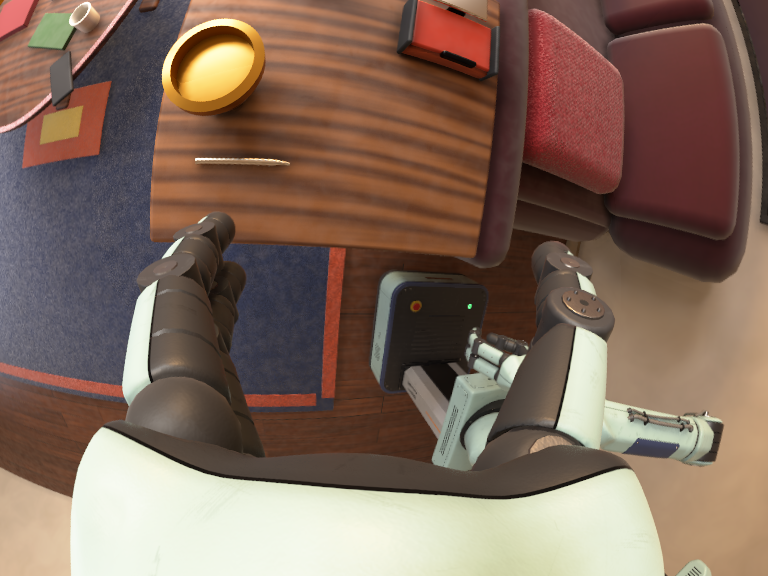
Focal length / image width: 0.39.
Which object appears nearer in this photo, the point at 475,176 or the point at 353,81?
the point at 353,81

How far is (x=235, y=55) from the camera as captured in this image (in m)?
0.30

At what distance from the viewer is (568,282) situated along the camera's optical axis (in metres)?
0.10

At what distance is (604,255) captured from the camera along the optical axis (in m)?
1.50

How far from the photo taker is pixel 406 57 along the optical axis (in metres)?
0.44

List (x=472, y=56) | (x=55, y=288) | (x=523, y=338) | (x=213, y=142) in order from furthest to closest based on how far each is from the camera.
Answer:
(x=523, y=338)
(x=55, y=288)
(x=472, y=56)
(x=213, y=142)

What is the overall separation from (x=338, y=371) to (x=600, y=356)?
154.1cm

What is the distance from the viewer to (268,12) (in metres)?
0.34

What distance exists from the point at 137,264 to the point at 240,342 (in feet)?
2.02

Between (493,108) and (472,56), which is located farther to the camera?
(493,108)

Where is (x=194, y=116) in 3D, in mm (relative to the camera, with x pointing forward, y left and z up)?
(372, 312, 282)

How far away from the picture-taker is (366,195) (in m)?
0.51

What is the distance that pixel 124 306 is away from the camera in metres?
1.05

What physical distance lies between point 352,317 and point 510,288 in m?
0.96

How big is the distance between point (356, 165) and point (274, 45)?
0.886 ft

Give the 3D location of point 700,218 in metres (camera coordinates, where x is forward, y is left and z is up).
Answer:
(0.550, -0.992, 0.218)

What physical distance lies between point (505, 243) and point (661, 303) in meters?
1.31

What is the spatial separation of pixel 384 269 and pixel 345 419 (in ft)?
2.98

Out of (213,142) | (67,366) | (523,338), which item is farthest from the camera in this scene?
(523,338)

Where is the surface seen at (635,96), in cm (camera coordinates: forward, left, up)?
(69.0, -95.2, 72.5)

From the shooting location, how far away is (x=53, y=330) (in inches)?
35.72

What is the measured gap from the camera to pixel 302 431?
62.06 inches

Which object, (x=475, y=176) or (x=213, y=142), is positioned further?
(x=475, y=176)
